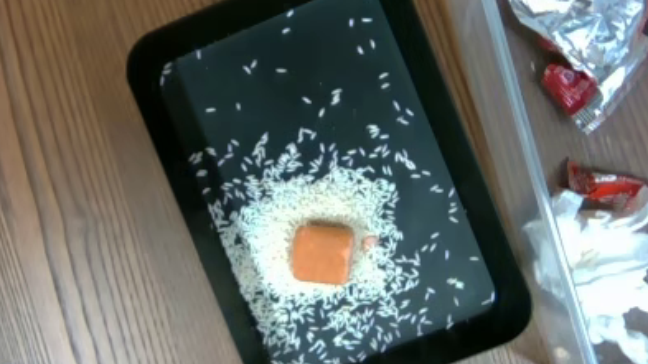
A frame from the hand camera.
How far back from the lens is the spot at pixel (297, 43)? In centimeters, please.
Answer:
Its depth is about 38.0 centimeters.
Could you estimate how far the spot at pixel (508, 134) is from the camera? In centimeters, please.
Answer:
I'd estimate 31.9 centimeters.
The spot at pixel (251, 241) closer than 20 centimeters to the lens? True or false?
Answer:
false
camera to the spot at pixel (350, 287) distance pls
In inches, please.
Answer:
Depth: 14.9 inches.
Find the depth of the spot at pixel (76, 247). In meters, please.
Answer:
Roughly 0.381 meters from the viewpoint.
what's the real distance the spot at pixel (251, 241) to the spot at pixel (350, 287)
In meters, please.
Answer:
Close to 0.077 meters.
